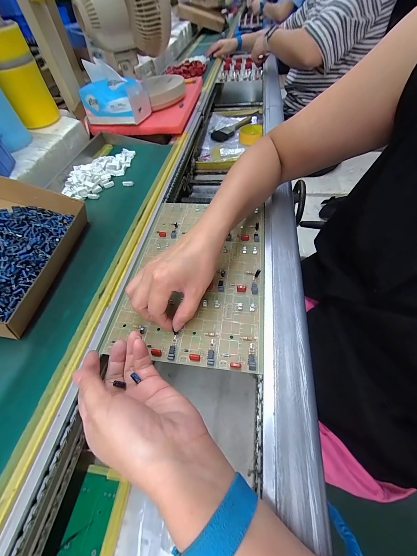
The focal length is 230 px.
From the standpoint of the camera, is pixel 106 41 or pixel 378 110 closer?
pixel 378 110

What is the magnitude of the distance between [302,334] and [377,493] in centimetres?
26.6

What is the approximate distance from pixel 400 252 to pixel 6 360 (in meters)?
0.425

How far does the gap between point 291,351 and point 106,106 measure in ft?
2.102

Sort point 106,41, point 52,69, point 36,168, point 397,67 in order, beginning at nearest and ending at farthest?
point 397,67
point 36,168
point 106,41
point 52,69

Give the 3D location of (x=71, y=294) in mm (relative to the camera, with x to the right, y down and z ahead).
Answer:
(-185, 23, 314)

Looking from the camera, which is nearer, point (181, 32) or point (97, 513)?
point (97, 513)

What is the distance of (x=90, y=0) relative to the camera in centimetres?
49.8

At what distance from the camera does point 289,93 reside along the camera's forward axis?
908 mm

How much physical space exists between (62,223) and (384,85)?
0.452 metres

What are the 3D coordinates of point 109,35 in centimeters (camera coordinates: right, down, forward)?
(-22.0, -53.8, 51.8)

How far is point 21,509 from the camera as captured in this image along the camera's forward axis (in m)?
0.192

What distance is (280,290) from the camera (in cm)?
29.2

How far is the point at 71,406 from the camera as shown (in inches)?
9.38

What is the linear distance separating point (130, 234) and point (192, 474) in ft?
1.053

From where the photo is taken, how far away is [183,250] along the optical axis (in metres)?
0.246

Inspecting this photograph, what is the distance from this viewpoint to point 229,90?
41.10 inches

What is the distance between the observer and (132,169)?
1.676ft

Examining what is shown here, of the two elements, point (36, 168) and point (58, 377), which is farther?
point (36, 168)

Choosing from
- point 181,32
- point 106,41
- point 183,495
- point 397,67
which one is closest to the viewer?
point 183,495

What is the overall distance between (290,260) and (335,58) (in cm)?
81.8

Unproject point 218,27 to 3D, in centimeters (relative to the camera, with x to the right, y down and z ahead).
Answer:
(5.6, -143.8, 133.7)

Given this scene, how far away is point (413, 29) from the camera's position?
0.683 feet
